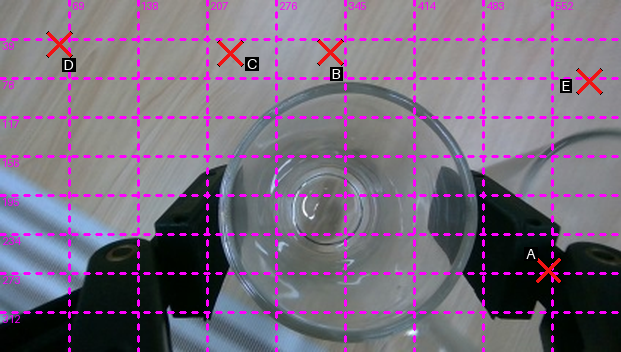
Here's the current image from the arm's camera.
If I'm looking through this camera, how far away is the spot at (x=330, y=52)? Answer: ~0.231 m
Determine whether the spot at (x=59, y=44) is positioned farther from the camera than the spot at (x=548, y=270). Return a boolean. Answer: true
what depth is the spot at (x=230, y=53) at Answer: ~0.236 m
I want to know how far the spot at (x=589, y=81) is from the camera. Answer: ~0.217 m
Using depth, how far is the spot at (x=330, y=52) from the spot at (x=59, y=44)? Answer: ~0.211 m
